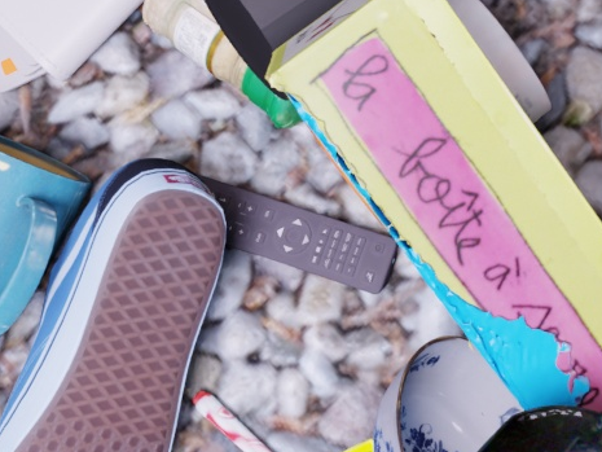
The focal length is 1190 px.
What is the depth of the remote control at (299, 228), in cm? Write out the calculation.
Edge pixels: (207, 187), (397, 248)
Real size parallel to the image plane ≈ 10.7 cm
Size in the image = √((397 − 207)² + (248 − 187)²) = 200 px
Depth = focal length × real size / size in the image = 1190 × 10.7 / 200 = 63.7 cm
